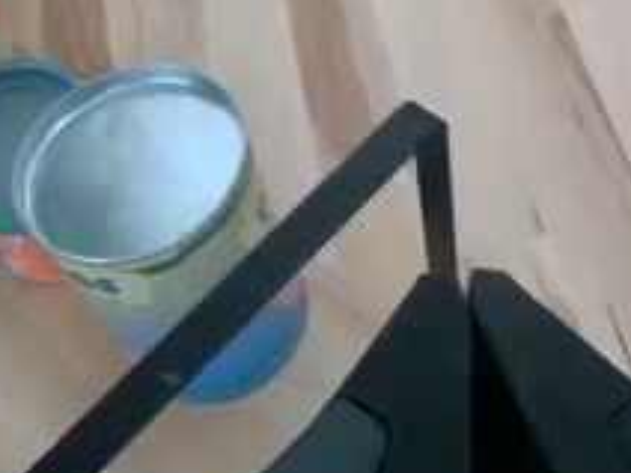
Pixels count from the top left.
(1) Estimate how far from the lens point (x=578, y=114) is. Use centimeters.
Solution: 42.9 cm.
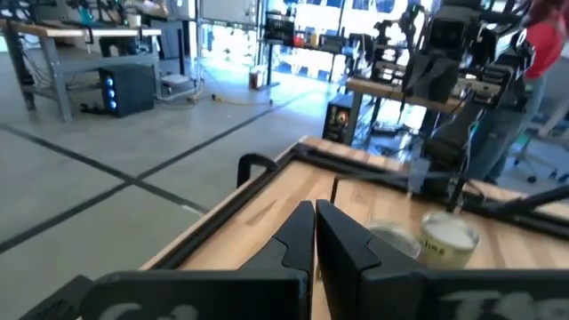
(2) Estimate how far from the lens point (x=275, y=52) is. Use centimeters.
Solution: 504.7 cm.
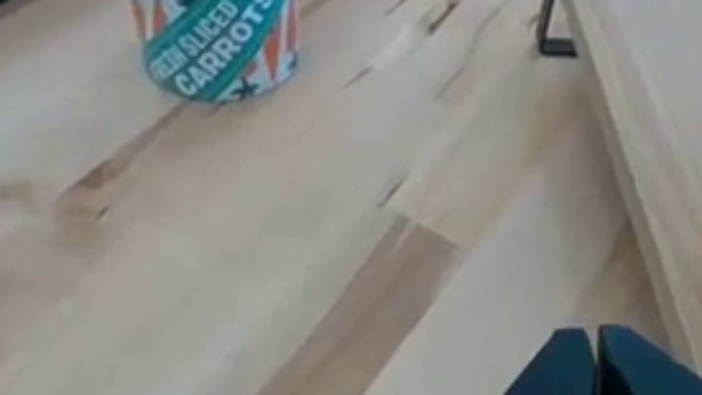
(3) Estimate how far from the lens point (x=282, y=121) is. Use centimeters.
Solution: 34.2 cm.
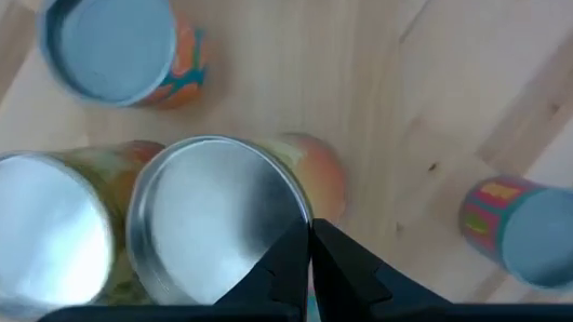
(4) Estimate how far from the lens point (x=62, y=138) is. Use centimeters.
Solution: 26.7 cm.
